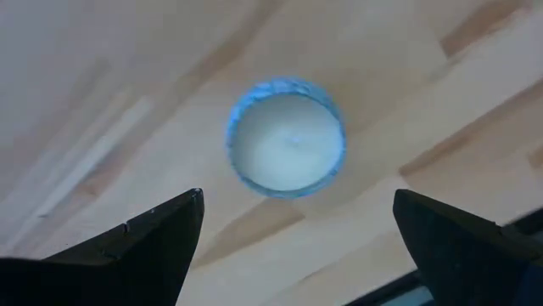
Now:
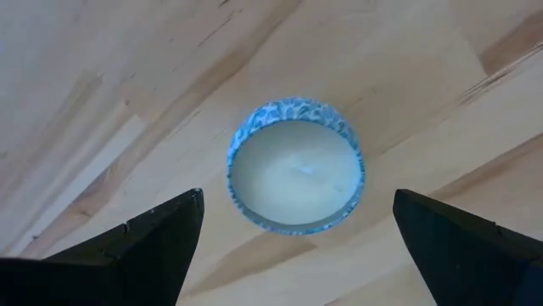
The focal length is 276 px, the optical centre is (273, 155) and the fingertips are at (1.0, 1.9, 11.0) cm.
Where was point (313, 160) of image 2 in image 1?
[301, 130]
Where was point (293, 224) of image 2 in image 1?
[287, 190]
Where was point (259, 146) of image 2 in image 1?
[255, 119]
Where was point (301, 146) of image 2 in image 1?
[291, 118]
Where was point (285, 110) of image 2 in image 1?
[277, 85]
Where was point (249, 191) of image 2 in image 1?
[247, 161]
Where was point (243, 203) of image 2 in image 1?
[242, 171]
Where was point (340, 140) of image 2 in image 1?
[324, 111]
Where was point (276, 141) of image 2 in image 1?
[269, 114]
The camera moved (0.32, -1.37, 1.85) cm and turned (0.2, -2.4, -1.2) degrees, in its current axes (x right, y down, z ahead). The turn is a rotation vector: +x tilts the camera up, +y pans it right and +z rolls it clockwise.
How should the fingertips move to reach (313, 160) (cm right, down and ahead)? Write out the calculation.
In image 1: (301, 130)
Lens distortion: small
Without the rotation = (301, 130) rotated by (-0.2, 2.4, 1.2) degrees = (313, 132)
Shift in y = 132 - 160 = -28 px
Pixels from centre = 132 - 155 = -23 px
Depth = (focal length · move down - pixels from centre · move ahead) / shift = (276 · (-1.37) - (-23) · 1.85) / (-28) = (-378.12 - (-42.55)) / (-28) = -335.57 / (-28) = 12.0 cm
Right of the camera = (x - centre x) · depth / focal length = (313 - 273) · 12.0 / 276 = 1.7 cm
Down from the camera = (y - centre y) · depth / focal length = (160 - 155) · 12.0 / 276 = 0.2 cm
Offset = (right, down, depth) - fingertips = (1.7, 0.2, 12.0) - (1.0, 1.9, 11.0) = (0.7, -1.7, 1.0) cm
Between the fingers? no
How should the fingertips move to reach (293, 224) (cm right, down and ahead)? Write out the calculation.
In image 1: (287, 190)
Lens distortion: small
Without the rotation = (287, 190) rotated by (-0.2, 2.4, 1.2) degrees = (298, 191)
Shift in y = 191 - 224 = -33 px
Pixels from centre = 191 - 155 = 36 px
Depth = (focal length · move down - pixels from centre · move ahead) / shift = (276 · (-1.37) - 36 · 1.85) / (-33) = (-378.12 - 66.6) / (-33) = -444.72 / (-33) = 13.5 cm
Right of the camera = (x - centre x) · depth / focal length = (293 - 273) · 13.5 / 276 = 1.0 cm
Down from the camera = (y - centre y) · depth / focal length = (224 - 155) · 13.5 / 276 = 3.4 cm
Offset = (right, down, depth) - fingertips = (1.0, 3.4, 13.5) - (1.0, 1.9, 11.0) = (0.0, 1.5, 2.5) cm
Between the fingers? no
